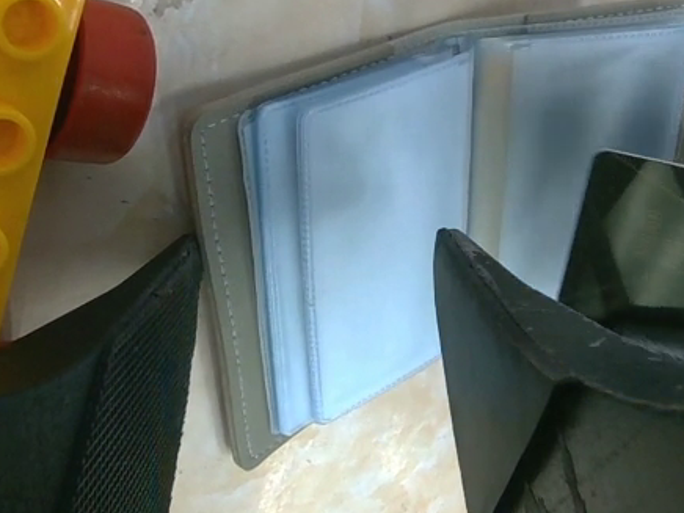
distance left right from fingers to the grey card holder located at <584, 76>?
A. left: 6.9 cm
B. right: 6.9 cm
B
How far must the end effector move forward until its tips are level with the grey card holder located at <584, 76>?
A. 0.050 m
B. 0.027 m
A
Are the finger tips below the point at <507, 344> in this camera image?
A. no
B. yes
A
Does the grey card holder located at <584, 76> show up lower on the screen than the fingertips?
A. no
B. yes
A
